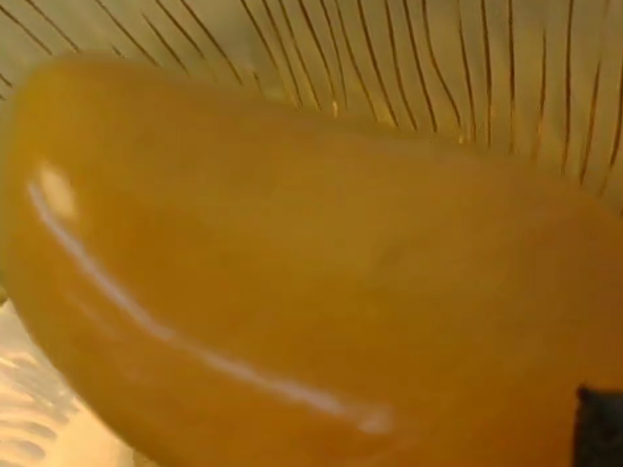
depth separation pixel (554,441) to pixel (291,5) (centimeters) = 8
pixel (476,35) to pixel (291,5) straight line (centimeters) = 4
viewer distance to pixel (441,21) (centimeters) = 22
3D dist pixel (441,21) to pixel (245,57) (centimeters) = 4
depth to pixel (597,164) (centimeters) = 21
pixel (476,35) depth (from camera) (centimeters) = 22
